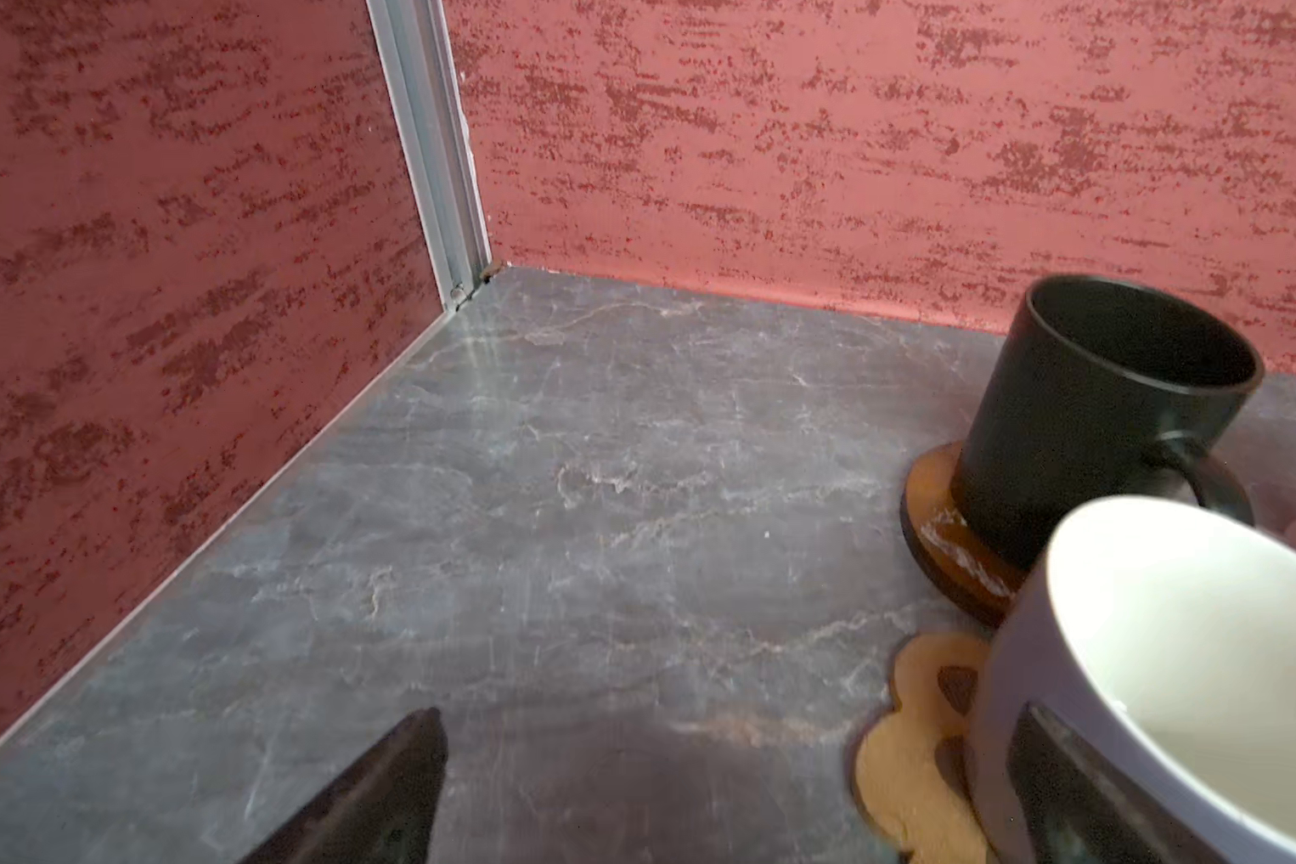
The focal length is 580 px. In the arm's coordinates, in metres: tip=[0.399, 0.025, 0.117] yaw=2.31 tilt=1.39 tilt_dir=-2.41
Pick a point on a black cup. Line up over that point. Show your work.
Black cup: at (1126, 377)
Going straight down, the gripper lands: below the image
Gap right in the image: about 0.134 m
Gap up in the image: about 0.111 m
Image right, in the arm's axes = (cos(yaw), sin(yaw)) = (cos(2.31), sin(2.31)) = (-0.674, 0.739)
Image up, in the arm's axes = (-sin(yaw), cos(yaw)) = (-0.739, -0.674)
Move = gap right * image right + gap up * image up = 0.134 * (-0.674, 0.739) + 0.111 * (-0.739, -0.674) = (-0.172, 0.024) m
Target = tip + move = (0.399, 0.025) + (-0.172, 0.024) = (0.227, 0.049) m
Length of the move = sqrt((-0.172)^2 + 0.024^2) = 0.174 m
Already lined up (within 0.02 m)? 0.174 >= 0.02, so no
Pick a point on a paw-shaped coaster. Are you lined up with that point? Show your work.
Paw-shaped coaster: at (911, 752)
Going straight down, the gripper lands: below the image
Gap right in the image: about 0.072 m
Gap up in the image: about 0.046 m
Image right, in the arm's axes = (cos(yaw), sin(yaw)) = (cos(2.31), sin(2.31)) = (-0.674, 0.739)
Image up, in the arm's axes = (-sin(yaw), cos(yaw)) = (-0.739, -0.674)
Move = gap right * image right + gap up * image up = 0.072 * (-0.674, 0.739) + 0.046 * (-0.739, -0.674) = (-0.083, 0.022) m
Target = tip + move = (0.399, 0.025) + (-0.083, 0.022) = (0.316, 0.047) m
Length of the move = sqrt((-0.083)^2 + 0.022^2) = 0.086 m
Lined up (within 0.02 m)? 0.086 >= 0.02, so no
